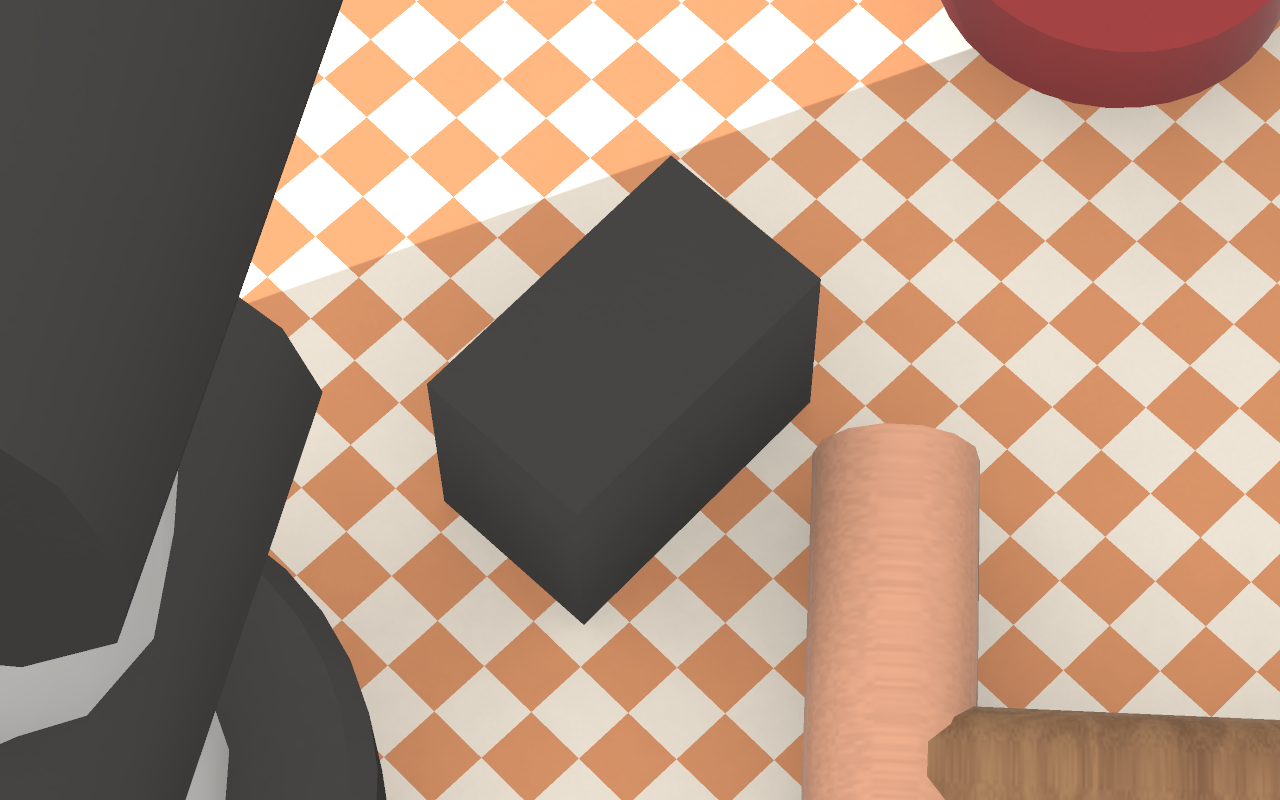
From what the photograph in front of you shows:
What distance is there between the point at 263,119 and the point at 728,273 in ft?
0.813

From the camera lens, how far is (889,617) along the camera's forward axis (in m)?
0.540

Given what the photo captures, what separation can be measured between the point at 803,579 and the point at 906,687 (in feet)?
0.135

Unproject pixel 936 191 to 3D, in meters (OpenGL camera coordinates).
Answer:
(0.051, 0.036, -0.601)

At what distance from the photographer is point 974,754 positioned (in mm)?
532

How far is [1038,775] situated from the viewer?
1.739 ft

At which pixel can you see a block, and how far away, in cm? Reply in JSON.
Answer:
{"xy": [626, 388], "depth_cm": 53.5}

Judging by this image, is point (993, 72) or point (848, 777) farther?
point (993, 72)

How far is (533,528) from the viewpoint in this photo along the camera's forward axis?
54.9cm

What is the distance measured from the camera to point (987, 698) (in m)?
0.562

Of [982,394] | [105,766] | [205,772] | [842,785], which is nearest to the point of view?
[105,766]

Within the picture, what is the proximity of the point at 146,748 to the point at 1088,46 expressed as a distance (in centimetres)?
23.3

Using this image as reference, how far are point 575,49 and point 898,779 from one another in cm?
15.3

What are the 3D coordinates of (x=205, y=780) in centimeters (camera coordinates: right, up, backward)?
(-6.1, -5.4, -49.8)

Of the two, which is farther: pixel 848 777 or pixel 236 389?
pixel 848 777

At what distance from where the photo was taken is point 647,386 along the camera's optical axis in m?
0.535

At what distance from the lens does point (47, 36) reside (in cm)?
27.6

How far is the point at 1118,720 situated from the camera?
53.8 cm
